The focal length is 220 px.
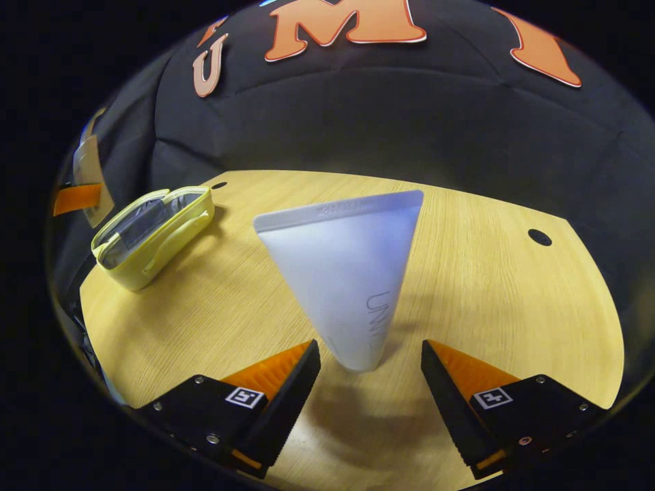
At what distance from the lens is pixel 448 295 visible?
0.754ft

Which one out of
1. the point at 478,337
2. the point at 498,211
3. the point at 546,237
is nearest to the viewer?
the point at 478,337

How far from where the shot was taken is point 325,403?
15.0 centimetres

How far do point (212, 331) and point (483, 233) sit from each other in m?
0.442

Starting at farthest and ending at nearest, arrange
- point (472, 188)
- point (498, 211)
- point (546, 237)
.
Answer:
point (472, 188) → point (498, 211) → point (546, 237)

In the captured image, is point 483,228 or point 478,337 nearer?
point 478,337

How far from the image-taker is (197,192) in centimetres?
45.6

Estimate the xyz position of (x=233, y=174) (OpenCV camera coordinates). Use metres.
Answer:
(-0.338, -0.287, 0.713)

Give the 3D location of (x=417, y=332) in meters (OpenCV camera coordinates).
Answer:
(0.090, 0.100, 0.199)

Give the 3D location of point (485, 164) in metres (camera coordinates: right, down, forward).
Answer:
(0.353, -0.229, 0.398)

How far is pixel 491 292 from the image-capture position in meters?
0.220

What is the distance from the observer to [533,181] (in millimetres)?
351

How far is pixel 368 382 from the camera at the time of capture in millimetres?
163

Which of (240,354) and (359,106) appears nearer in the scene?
(240,354)

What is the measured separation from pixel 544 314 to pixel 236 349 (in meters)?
0.388

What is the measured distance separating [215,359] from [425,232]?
0.361 m

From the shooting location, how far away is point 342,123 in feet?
1.589

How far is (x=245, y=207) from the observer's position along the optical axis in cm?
49.1

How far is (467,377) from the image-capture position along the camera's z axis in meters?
0.079

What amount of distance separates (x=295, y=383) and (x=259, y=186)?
0.586 m

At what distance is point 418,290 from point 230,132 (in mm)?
759

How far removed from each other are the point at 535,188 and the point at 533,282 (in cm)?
34.5
